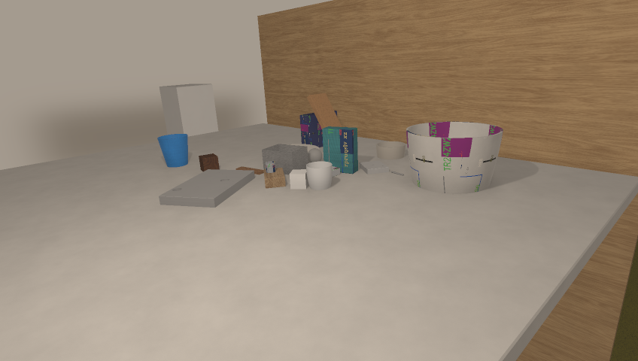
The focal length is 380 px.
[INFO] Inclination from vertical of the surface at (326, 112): 34°
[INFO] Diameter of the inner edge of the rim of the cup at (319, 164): 2.2 in
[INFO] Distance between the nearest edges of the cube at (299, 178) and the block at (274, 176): 0.6 in
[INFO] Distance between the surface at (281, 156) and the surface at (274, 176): 3.6 in
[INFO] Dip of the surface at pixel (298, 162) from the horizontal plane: 90°
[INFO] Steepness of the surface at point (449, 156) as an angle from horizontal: 83°
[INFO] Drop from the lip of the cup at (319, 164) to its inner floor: 2.0 in
